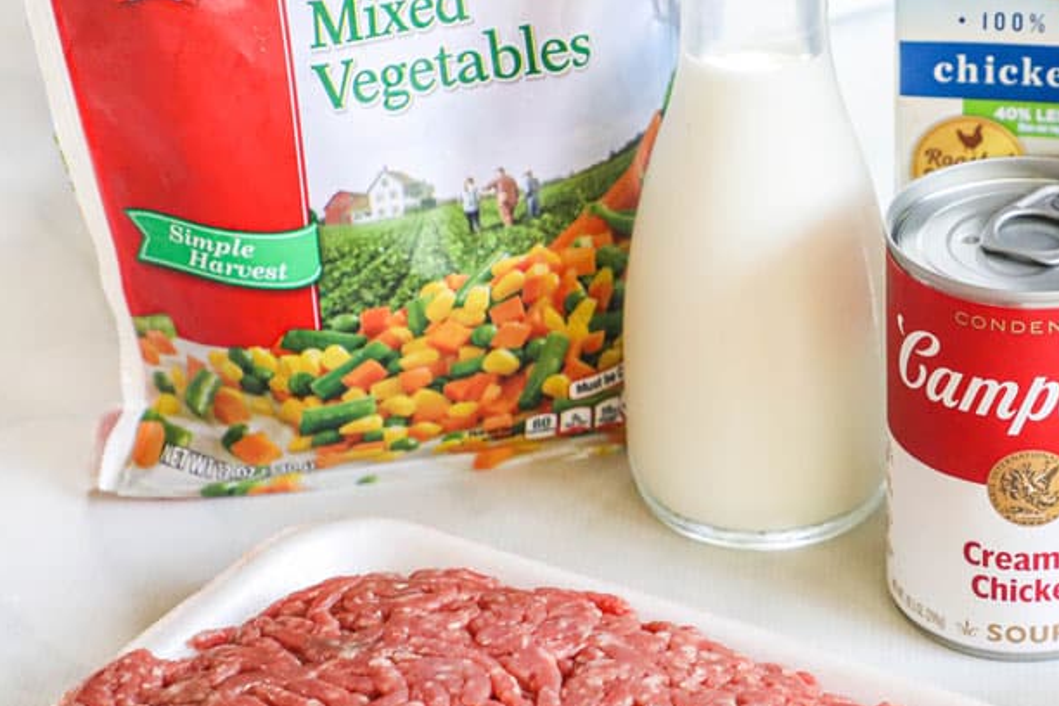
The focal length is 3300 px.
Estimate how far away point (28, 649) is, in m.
0.75
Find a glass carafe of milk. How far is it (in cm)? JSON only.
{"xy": [751, 158], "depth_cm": 76.2}
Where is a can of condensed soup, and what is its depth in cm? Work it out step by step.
Location: (1025, 404)
Edge pixels: (1016, 658), (1033, 160)
Span in pixels = √((1033 - 1016)² + (658 - 160)²) = 498 px
True span ≈ 11.1 cm
Distance = focal length · true span / span in pixels = 3300 · 11.1 / 498 = 73.6 cm
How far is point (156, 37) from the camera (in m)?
0.75
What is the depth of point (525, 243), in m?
0.80
